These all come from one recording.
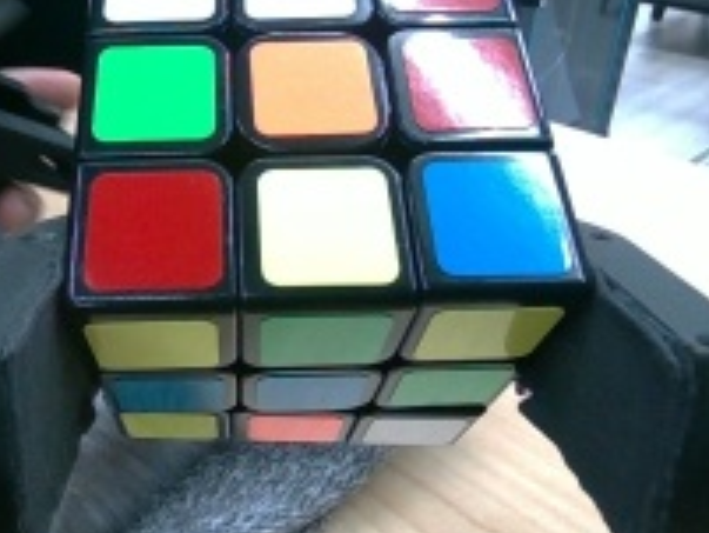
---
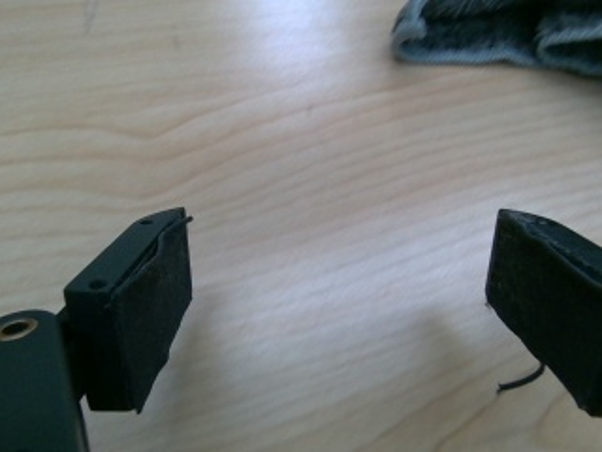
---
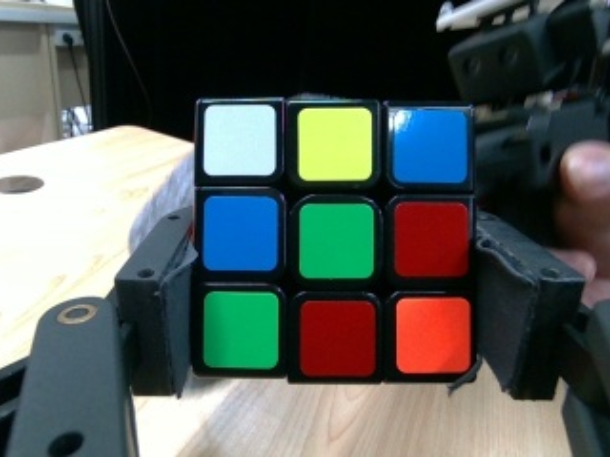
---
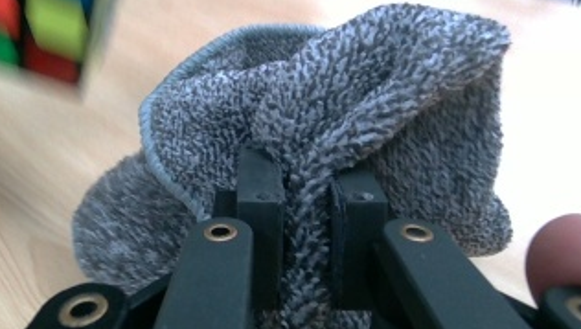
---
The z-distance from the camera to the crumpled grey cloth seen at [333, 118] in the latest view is 9.8 centimeters.
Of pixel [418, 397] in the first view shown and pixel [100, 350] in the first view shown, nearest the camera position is pixel [100, 350] in the first view shown.
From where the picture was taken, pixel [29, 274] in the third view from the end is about 11.7 centimeters away.
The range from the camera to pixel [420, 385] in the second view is 10.3 centimeters.
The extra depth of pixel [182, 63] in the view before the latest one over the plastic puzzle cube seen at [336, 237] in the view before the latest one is 122.8 centimeters.
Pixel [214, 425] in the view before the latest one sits 21.6 centimeters from the camera.
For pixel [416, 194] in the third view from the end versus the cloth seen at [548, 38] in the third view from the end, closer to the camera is pixel [416, 194] in the third view from the end.
